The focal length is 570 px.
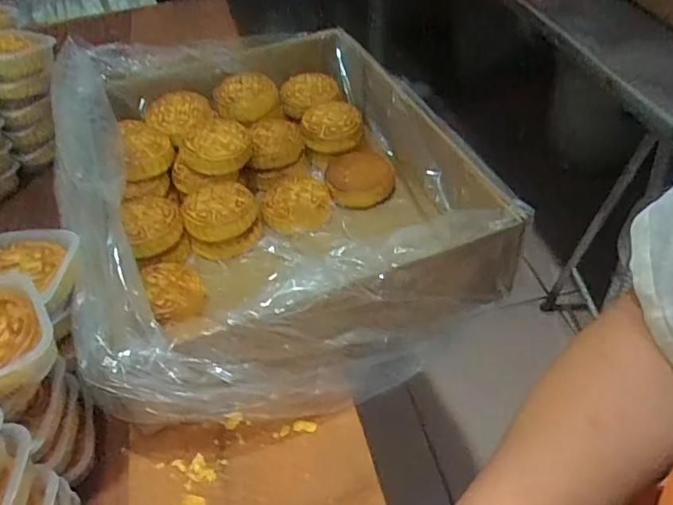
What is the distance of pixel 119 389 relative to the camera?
374 millimetres

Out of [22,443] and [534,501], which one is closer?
[534,501]

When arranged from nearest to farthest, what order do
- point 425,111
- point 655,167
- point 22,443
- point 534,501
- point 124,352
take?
point 534,501 < point 22,443 < point 124,352 < point 425,111 < point 655,167

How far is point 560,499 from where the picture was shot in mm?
290

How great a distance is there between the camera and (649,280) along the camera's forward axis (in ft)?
1.030

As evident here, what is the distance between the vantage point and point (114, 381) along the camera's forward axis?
37.3 centimetres

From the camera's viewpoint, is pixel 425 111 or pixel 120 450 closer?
pixel 120 450

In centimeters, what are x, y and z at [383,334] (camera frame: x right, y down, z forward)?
(3.6, 6.2, 43.5)

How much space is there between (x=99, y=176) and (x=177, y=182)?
0.115 m

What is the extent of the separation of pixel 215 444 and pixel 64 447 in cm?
10.4

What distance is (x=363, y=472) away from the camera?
41.6 centimetres

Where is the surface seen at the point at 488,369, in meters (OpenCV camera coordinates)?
(0.333, 0.256, 1.257)

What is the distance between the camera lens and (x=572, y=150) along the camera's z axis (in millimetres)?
886

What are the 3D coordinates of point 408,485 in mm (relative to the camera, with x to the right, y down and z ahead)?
(132, 426, 1048)

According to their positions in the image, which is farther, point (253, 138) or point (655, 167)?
point (655, 167)

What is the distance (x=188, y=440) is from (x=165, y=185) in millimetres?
270

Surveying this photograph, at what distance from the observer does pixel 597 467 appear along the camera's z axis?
0.295 meters

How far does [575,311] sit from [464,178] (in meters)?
0.863

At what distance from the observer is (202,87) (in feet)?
2.097

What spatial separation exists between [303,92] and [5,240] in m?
0.364

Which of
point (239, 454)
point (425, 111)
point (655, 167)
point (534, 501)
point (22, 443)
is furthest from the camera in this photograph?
point (655, 167)

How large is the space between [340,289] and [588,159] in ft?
2.253

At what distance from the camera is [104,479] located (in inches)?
16.47
